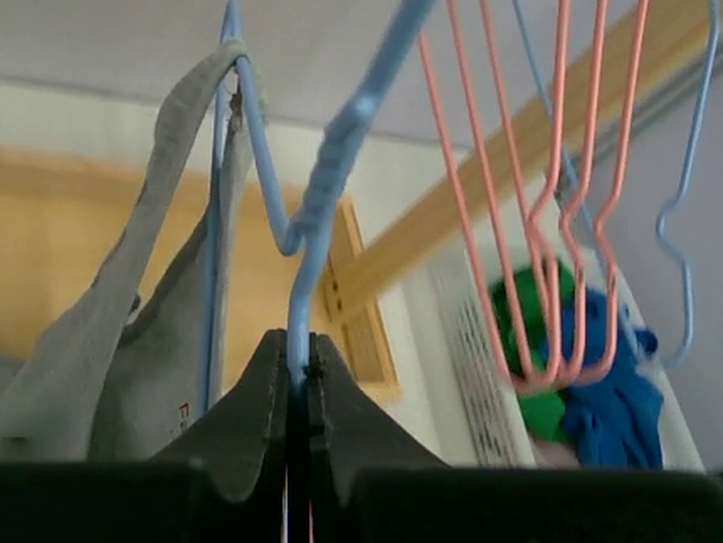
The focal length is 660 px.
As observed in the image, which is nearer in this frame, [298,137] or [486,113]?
[298,137]

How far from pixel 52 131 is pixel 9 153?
96 mm

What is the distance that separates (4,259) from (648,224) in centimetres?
89.2

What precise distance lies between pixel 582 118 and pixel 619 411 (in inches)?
13.77

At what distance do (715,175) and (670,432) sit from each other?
1.269 ft

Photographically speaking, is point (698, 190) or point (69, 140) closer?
point (69, 140)

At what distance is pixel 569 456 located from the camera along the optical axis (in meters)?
0.67

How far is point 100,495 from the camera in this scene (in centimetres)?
3.2

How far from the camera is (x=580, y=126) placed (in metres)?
0.45

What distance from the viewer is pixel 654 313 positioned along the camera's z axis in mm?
1019

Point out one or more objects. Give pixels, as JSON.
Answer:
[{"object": "thin light blue wire hanger", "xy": [395, 47]}]

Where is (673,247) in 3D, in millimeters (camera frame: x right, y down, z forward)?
(449, -35, 978)

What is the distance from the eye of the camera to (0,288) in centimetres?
52.8

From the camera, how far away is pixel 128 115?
27.13 inches

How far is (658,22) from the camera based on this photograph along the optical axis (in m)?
0.41

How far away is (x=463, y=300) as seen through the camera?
2.564ft

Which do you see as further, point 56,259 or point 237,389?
point 56,259

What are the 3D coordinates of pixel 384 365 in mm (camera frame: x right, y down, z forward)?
(21, 93, 657)
